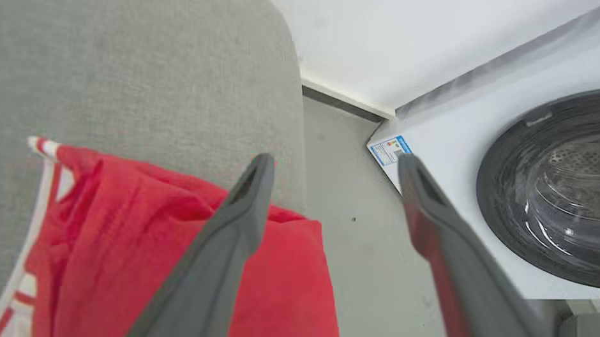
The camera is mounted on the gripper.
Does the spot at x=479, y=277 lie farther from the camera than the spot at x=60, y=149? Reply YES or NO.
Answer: NO
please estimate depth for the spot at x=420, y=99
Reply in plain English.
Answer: From where the picture was taken, the spot at x=420, y=99 is about 74.7 centimetres away.
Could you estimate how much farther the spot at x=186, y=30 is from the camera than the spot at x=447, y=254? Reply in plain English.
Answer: The front-to-back separation from the spot at x=447, y=254 back to the spot at x=186, y=30 is 16.9 centimetres.
